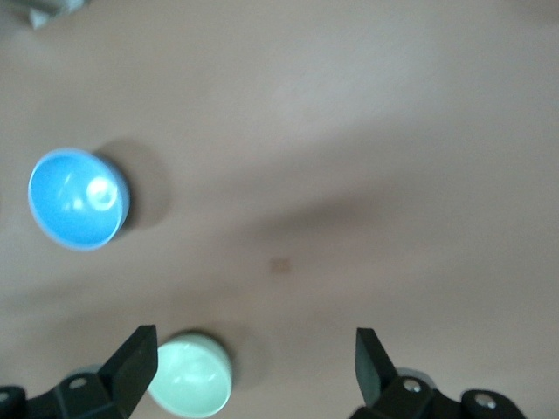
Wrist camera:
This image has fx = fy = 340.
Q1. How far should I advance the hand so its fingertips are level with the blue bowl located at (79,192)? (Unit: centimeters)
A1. 33.6 centimeters

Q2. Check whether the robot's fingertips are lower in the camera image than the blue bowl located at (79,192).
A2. yes

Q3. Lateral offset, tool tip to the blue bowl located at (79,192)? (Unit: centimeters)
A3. 28.1 centimeters to the left

